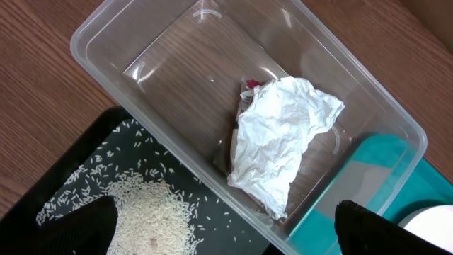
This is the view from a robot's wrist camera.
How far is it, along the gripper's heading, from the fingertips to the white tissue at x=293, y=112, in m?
0.186 metres
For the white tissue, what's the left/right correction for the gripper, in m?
right: 0.080 metres
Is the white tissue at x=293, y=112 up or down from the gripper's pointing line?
down
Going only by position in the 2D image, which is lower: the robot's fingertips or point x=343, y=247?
point x=343, y=247
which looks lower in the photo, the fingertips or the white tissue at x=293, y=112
the fingertips
